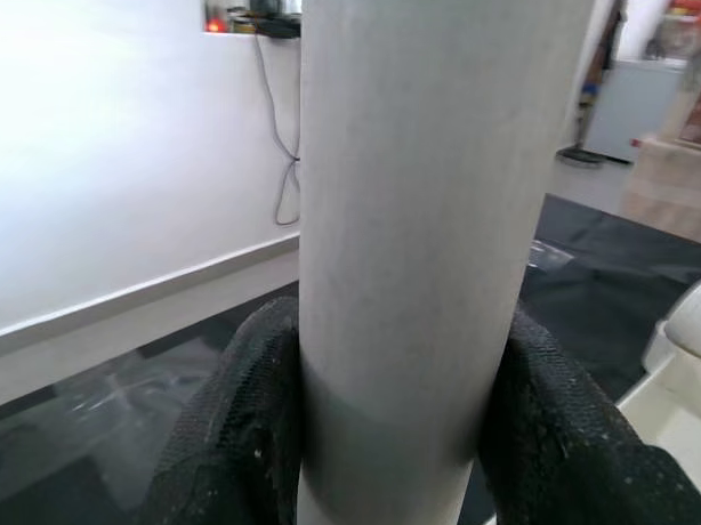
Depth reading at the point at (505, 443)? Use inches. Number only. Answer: 2.8
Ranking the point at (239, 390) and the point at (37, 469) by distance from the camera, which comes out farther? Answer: point at (37, 469)
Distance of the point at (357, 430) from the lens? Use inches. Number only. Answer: 2.8
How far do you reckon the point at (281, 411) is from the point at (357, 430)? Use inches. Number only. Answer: 0.5
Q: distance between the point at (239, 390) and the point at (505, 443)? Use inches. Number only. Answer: 1.6
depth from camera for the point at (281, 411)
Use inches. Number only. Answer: 2.7
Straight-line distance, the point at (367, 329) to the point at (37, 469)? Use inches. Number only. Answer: 10.8
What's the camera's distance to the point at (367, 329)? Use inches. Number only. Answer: 2.5
